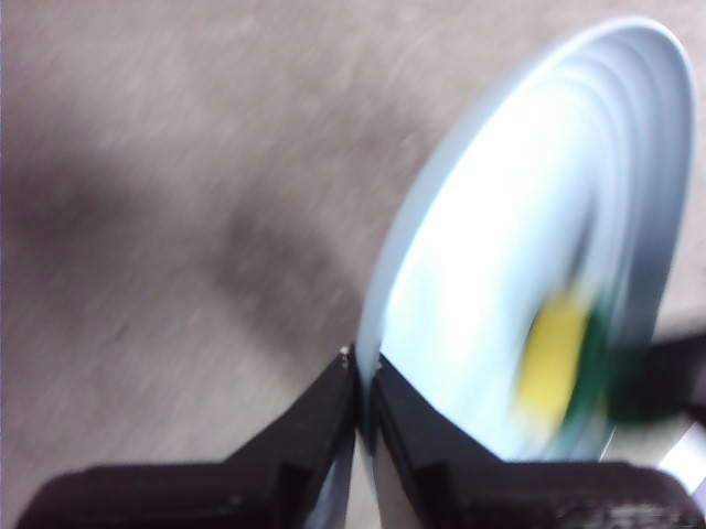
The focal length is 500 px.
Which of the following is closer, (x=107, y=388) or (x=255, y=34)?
(x=107, y=388)

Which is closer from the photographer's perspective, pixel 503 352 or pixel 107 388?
pixel 503 352

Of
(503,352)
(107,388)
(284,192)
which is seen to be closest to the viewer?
(503,352)

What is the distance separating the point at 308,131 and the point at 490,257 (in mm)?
207

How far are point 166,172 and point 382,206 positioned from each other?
0.453 feet

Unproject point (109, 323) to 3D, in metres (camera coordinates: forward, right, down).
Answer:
(0.249, -0.124, 0.029)

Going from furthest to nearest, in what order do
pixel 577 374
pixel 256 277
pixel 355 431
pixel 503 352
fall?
pixel 256 277 > pixel 577 374 > pixel 503 352 > pixel 355 431

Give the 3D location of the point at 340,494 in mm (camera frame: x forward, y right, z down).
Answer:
(99, -4, 45)

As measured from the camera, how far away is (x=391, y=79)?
14.99 inches

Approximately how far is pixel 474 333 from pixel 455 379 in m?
0.017

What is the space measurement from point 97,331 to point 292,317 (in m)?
0.099

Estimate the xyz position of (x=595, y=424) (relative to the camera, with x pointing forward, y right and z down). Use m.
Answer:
(0.208, 0.096, 0.066)

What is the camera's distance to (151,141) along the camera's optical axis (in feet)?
0.935

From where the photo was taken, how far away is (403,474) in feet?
0.258

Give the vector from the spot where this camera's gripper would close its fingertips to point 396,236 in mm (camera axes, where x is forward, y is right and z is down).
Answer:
(16, 9, -38)

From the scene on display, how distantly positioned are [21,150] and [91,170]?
0.032 metres

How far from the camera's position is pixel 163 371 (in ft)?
0.829

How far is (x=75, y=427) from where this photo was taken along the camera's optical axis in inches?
9.06

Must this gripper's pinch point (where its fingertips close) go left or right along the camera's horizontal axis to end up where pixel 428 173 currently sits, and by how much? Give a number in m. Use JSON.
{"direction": "right", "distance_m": 0.019}

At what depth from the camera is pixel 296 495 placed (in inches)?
2.57

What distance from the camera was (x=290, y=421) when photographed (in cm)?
9.2

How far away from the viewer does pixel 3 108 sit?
25.6 centimetres

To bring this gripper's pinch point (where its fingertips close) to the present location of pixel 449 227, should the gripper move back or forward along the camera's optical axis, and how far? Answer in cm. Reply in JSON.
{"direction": "forward", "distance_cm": 2.5}

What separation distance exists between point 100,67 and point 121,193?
78mm

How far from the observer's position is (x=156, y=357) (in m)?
0.253

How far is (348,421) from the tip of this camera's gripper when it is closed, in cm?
1.9

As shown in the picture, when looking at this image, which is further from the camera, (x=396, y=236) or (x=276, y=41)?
(x=276, y=41)
